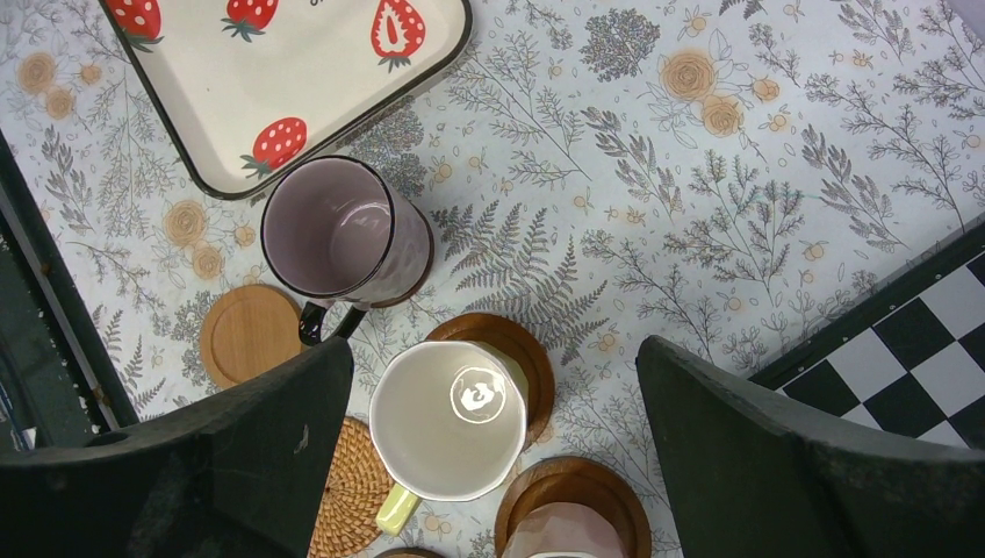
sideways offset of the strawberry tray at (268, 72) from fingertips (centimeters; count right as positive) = -19
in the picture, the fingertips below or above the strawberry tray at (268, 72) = below
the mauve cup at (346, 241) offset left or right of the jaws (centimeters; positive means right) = -12
